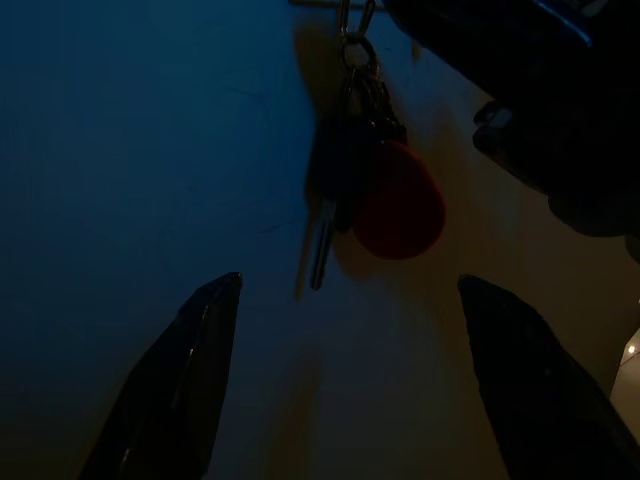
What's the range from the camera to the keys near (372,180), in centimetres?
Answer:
Its depth is about 15.5 centimetres.
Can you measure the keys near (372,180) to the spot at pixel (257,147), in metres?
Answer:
Looks like 0.045 metres.
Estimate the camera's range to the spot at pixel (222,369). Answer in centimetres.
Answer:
The camera is 9.0 centimetres from the spot at pixel (222,369).
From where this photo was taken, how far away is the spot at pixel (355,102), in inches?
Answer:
6.5 inches or so.
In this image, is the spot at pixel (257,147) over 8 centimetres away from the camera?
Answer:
yes
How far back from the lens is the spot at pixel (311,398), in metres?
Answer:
It's roughly 0.176 metres from the lens.
